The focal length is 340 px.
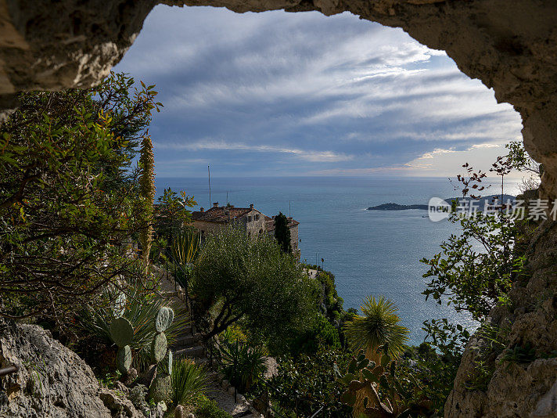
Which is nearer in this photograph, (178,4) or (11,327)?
(178,4)

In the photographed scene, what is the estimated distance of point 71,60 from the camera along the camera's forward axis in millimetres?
1310

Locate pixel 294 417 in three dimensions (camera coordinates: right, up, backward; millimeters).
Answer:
(305, -3919, -6323)

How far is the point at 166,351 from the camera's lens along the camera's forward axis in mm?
7736

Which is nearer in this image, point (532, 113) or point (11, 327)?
point (532, 113)

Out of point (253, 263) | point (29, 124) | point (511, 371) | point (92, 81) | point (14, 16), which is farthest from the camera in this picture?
point (253, 263)

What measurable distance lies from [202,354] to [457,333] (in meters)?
8.17

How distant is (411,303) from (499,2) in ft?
123

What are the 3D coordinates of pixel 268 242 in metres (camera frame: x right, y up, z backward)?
(-0.39, -1.35, -13.67)

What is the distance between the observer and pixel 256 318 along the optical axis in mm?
11236

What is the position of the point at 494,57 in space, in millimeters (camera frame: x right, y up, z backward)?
(993, 693, -1517)

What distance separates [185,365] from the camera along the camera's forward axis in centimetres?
730

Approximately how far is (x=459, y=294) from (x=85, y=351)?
6997 millimetres

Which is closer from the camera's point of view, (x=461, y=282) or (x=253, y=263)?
(x=461, y=282)

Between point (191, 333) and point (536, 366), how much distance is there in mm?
10308

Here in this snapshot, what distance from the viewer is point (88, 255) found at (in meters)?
3.77

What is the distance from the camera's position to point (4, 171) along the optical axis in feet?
10.3

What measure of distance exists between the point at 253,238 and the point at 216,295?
11.5 feet

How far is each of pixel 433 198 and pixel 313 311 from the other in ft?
27.4

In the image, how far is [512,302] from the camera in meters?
3.18

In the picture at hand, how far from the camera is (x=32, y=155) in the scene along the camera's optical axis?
269 cm

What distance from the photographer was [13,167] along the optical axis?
3102 millimetres

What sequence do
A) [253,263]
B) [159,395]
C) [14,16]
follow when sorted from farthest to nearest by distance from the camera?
[253,263] → [159,395] → [14,16]
